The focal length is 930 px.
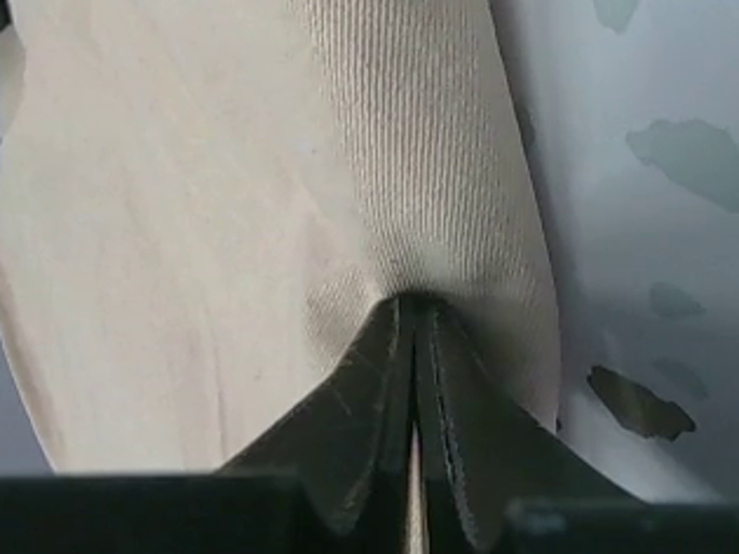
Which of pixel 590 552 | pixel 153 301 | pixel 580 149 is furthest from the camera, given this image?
pixel 153 301

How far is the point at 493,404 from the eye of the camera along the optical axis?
9.8cm

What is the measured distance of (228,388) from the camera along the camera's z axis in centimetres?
22.7

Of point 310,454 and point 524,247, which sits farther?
point 524,247

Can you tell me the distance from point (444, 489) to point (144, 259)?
19.3 cm

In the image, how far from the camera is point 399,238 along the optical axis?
12.6cm

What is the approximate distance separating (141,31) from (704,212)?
13.3 cm

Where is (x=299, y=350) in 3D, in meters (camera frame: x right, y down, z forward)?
(-0.013, 0.014, 0.182)

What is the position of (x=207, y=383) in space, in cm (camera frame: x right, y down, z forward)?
(-4.1, 2.7, 24.1)

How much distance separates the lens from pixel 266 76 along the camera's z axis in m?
0.133

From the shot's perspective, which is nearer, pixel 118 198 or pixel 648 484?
pixel 648 484

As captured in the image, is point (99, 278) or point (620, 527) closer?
point (620, 527)

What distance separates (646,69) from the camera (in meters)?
0.093

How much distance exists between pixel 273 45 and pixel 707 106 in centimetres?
6.1

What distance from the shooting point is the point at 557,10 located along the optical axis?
0.325ft

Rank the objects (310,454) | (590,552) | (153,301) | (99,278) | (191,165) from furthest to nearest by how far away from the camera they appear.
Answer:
(99,278)
(153,301)
(191,165)
(310,454)
(590,552)

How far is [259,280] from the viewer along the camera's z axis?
190 mm

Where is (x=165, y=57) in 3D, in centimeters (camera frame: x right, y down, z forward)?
(-4.1, -4.4, 18.4)

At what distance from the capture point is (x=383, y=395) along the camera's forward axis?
102 millimetres

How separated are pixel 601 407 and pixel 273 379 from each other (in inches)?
3.36

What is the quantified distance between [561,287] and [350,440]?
1.86 inches

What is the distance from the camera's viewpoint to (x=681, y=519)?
0.033 meters

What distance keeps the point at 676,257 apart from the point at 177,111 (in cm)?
12.2
